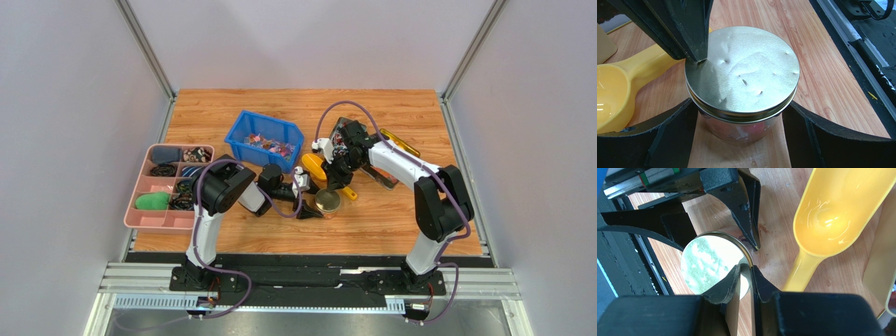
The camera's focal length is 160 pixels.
Where is the small jar at (748,133) left-right relative to the gripper fingers, and how far? Give it in centimetres. Digits only. Count left as positive.
Answer: -0.6
Give me the side offset to the gold lid at (744,68), measured from the fingertips. Give it in centimetres. Digits only. Count left as positive.
Answer: -0.3
